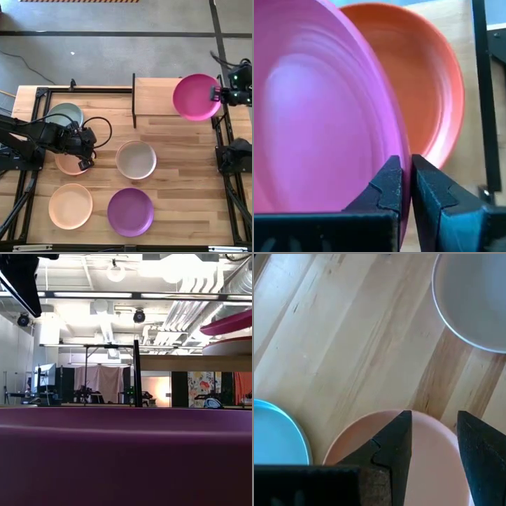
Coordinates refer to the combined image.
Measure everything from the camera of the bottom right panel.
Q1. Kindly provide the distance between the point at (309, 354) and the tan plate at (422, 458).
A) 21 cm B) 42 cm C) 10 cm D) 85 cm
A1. A) 21 cm

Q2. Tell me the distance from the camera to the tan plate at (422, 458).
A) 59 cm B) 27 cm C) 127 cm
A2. B) 27 cm

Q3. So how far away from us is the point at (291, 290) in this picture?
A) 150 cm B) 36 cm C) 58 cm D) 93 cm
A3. B) 36 cm

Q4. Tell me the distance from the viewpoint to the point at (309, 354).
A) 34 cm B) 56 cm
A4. A) 34 cm

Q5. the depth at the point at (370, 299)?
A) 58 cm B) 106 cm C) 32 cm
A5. C) 32 cm

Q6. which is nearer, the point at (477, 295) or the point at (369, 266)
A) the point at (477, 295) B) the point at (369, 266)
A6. A) the point at (477, 295)

